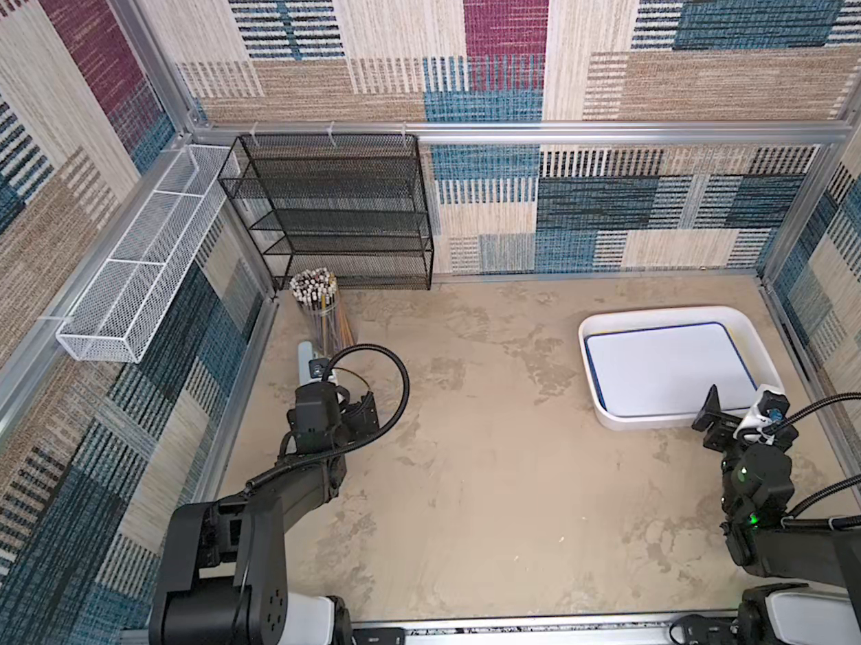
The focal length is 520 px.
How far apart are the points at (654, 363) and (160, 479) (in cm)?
90.6
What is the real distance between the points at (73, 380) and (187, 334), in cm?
26.0
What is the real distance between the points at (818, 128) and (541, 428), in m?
0.757
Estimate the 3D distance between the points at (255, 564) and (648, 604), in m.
0.602
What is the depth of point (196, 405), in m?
0.973
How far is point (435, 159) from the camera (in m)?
1.032
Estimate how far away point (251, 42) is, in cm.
84.5
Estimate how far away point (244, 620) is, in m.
0.428
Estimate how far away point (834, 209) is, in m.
1.025
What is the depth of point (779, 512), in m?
0.695
